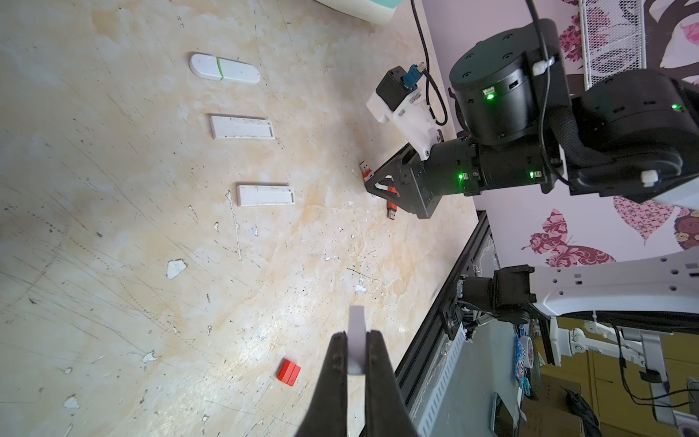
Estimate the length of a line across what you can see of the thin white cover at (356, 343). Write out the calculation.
Actual size ~ 2.7 cm
Edges: (356, 305), (356, 375)
Apparent size = 375 - 305 = 70 px
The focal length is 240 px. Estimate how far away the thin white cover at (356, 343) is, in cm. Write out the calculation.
Depth = focal length * actual size / apparent size = 240 * 2.7 / 70 = 9.3 cm
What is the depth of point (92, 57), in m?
0.159
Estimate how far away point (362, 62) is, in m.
0.379
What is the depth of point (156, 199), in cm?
17.5
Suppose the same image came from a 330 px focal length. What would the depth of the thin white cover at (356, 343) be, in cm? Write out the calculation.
Depth = focal length * actual size / apparent size = 330 * 2.7 / 70 = 12.7 cm
